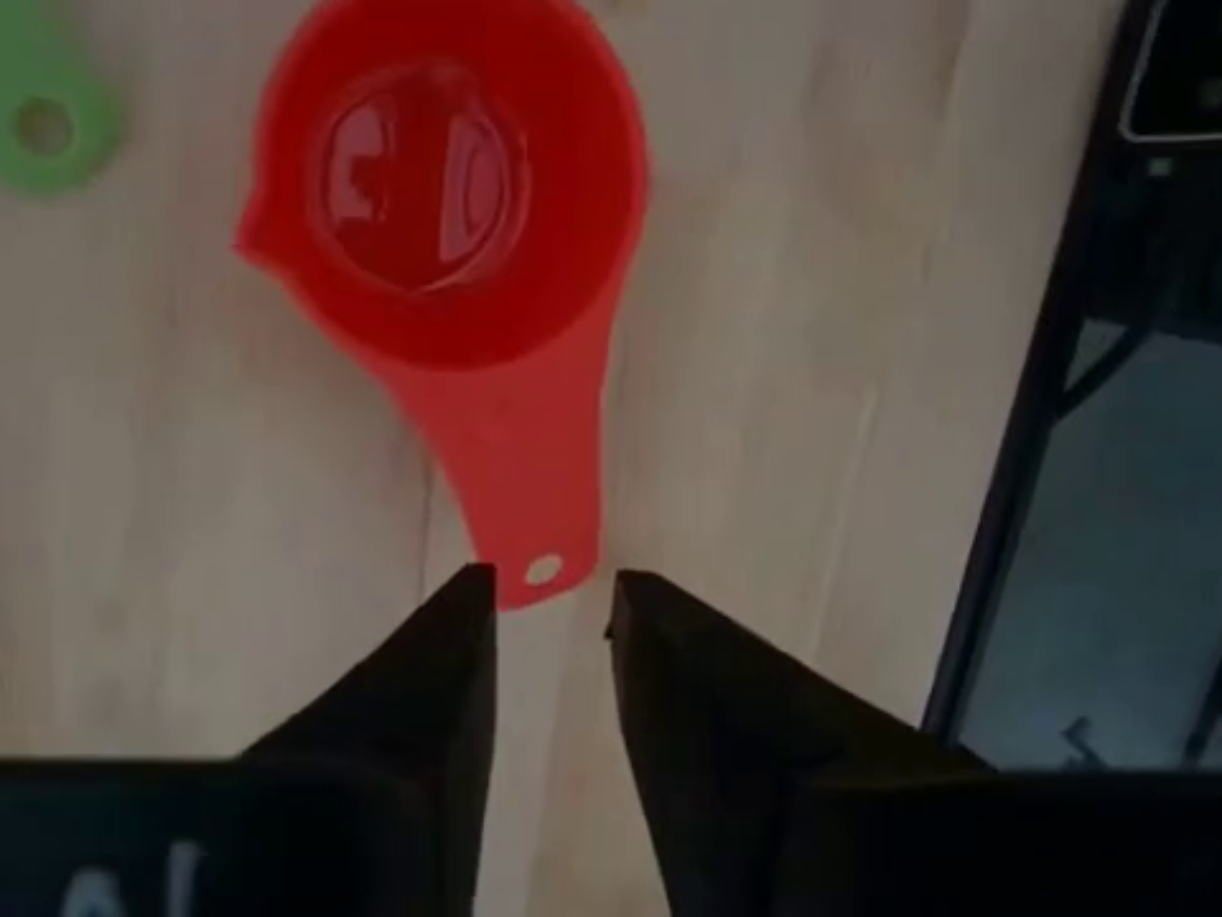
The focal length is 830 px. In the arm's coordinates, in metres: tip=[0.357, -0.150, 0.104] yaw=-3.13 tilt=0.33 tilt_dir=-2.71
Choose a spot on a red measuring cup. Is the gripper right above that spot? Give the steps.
Red measuring cup: at (444, 217)
Where the gripper would land: (401, 453)
Error right in the picture ≈ 0.010 m
Error up in the picture ≈ 0.058 m
Picture right, in the arm's axes = (cos(yaw), sin(yaw)) = (cos(-3.13), sin(-3.13)) = (-1.000, -0.012)
Picture up, in the arm's axes = (-sin(yaw), cos(yaw)) = (0.012, -1.000)
Move = error right × picture right + error up × picture up = 0.010 × (-1.000, -0.012) + 0.058 × (0.012, -1.000) = (-0.009, -0.058) m
Target = tip + move = (0.357, -0.150) + (-0.009, -0.058) = (0.348, -0.208) m
Length of the move = √((-0.009)² + (-0.058)²) = 0.059 m
Lined up (within 0.02 m)? 0.059 ≥ 0.02, so no
